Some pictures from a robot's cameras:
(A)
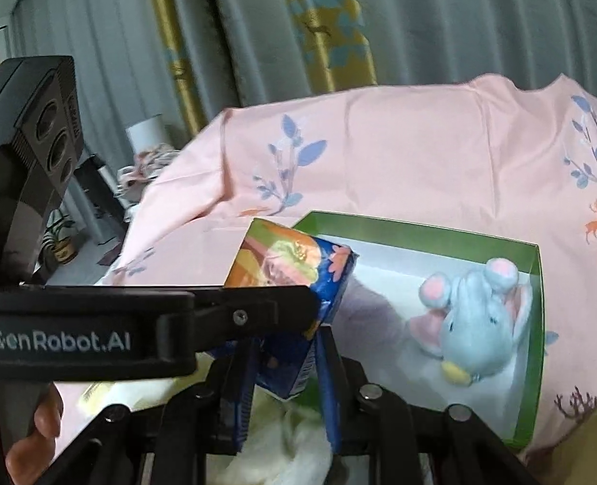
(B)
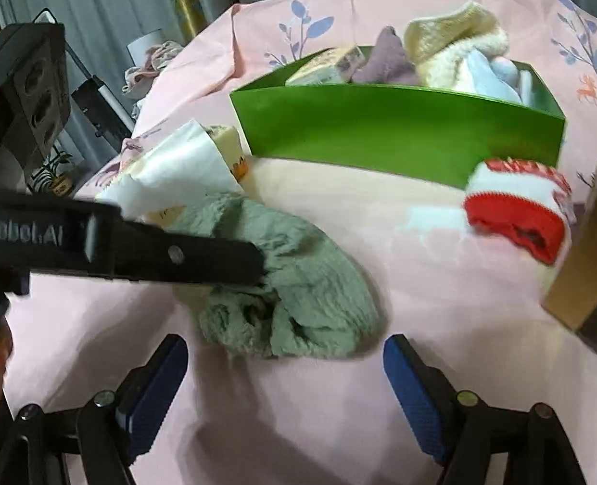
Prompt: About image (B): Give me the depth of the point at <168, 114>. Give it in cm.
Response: 58.4

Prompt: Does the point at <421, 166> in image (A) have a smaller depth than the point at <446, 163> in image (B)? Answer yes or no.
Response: no

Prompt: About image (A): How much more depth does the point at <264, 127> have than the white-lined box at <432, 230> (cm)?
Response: 28.7

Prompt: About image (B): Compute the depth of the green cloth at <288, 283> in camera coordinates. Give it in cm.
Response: 12.0

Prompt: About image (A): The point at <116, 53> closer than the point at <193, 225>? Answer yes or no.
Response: no

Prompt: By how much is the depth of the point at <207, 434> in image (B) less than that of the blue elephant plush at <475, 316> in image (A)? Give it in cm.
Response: 7.5

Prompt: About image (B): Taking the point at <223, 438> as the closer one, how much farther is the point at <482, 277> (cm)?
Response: 3.2

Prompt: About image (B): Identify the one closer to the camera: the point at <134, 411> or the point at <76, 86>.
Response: point at <134, 411>

